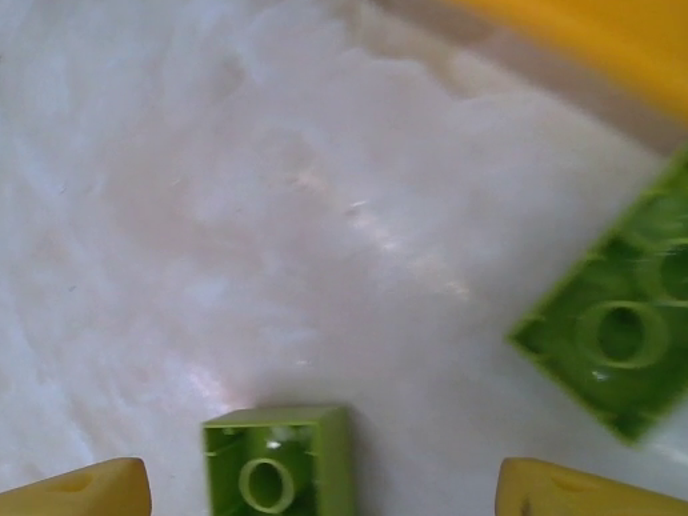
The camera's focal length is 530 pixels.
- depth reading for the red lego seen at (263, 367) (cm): Not visible
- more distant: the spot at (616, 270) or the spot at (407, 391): spot at (407, 391)
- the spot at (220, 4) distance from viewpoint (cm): 16
